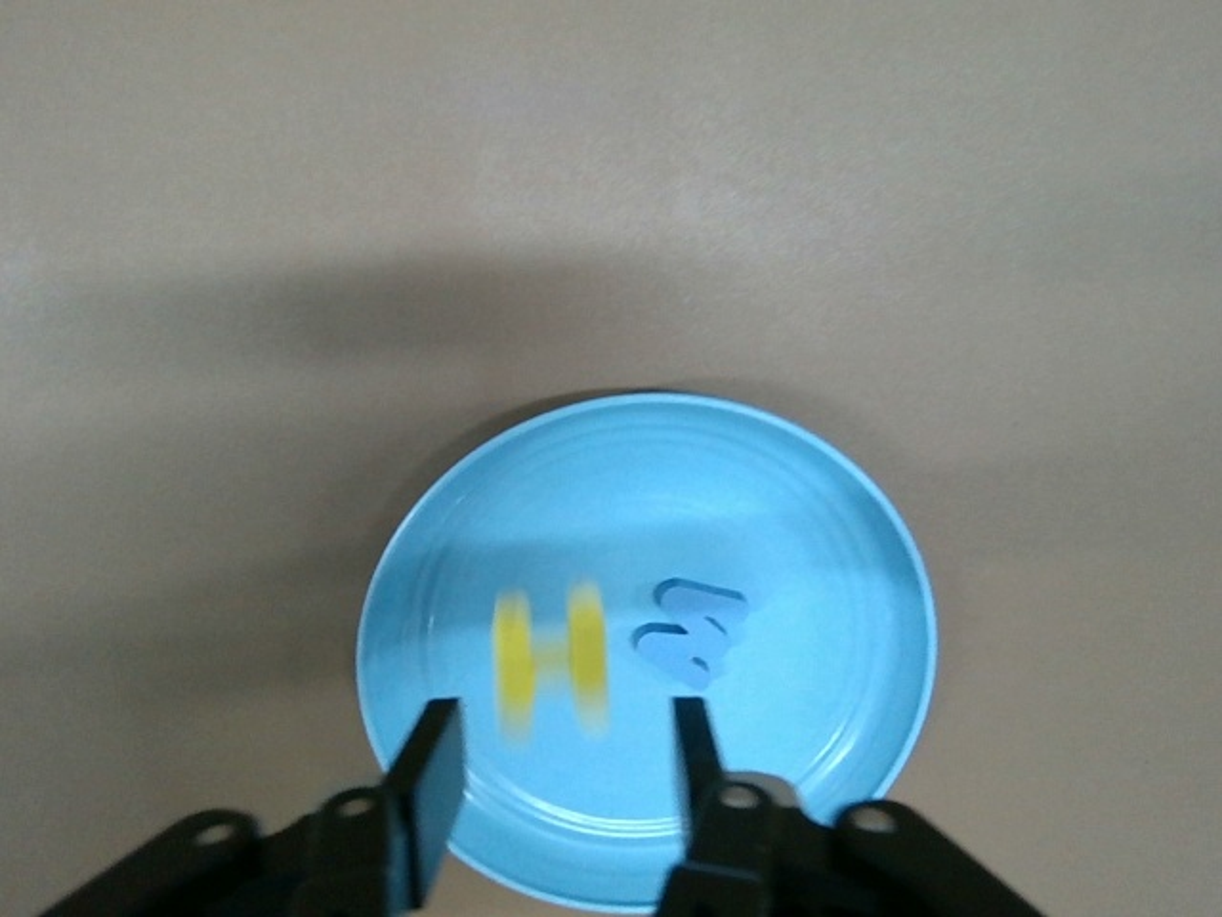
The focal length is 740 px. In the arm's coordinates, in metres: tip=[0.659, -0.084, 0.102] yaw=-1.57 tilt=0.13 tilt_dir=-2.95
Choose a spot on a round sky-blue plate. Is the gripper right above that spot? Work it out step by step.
Round sky-blue plate: at (842, 537)
Where the gripper would land: (574, 564)
Offset right in the picture ~ 0.094 m
Offset up in the picture ~ 0.009 m
Picture right, in the arm's axes = (cos(yaw), sin(yaw)) = (cos(-1.57), sin(-1.57)) = (0.001, -1.000)
Picture up, in the arm's axes = (-sin(yaw), cos(yaw)) = (1.000, 0.001)
Move = offset right * picture right + offset up * picture up = 0.094 * (0.001, -1.000) + 0.009 * (1.000, 0.001) = (0.009, -0.094) m
Target = tip + move = (0.659, -0.084) + (0.009, -0.094) = (0.668, -0.178) m
Distance to move = sqrt(0.009**2 + (-0.094)**2) = 0.094 m
Lined up (within 0.02 m)? 0.094 >= 0.02, so no
